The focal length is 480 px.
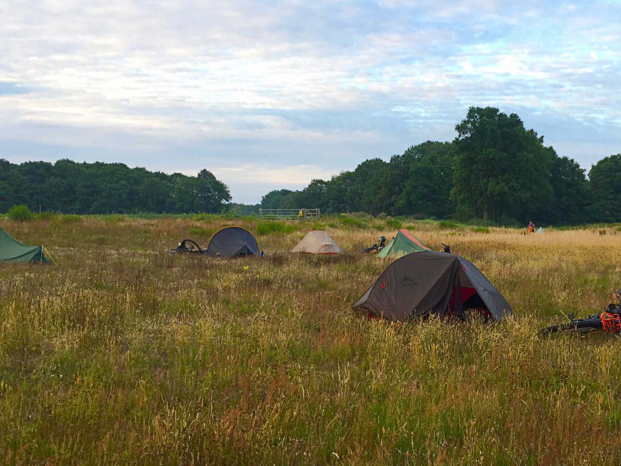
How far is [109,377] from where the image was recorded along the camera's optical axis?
5.89 m

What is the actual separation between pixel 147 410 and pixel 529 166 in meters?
70.4

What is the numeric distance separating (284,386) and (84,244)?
828 inches

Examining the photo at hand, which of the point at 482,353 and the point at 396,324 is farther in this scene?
the point at 396,324

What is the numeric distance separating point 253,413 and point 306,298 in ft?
20.3

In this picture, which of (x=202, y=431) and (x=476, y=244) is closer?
(x=202, y=431)

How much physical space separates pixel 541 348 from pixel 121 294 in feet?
26.4

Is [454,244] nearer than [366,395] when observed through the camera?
No

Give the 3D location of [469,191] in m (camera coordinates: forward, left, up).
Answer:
(70.07, -23.79, 6.22)

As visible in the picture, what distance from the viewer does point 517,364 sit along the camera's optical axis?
5899mm

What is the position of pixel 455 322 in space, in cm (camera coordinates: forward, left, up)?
(824, -254, -157)

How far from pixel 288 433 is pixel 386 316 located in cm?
465

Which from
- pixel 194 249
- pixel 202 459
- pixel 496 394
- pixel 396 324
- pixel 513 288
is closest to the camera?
pixel 202 459

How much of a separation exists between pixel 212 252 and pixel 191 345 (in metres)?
13.2

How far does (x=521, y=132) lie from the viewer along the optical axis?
6669 centimetres

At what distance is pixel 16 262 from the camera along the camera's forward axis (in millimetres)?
16166

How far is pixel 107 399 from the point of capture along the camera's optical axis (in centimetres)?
515

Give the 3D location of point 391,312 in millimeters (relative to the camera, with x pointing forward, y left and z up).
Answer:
(8871, -1510, -1477)

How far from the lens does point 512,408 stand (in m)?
4.77

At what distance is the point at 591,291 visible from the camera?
1195cm

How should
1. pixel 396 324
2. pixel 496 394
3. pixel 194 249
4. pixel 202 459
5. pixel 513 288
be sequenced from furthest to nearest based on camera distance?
pixel 194 249, pixel 513 288, pixel 396 324, pixel 496 394, pixel 202 459

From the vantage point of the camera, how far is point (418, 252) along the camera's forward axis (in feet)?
30.3

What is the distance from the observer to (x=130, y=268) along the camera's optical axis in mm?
15657
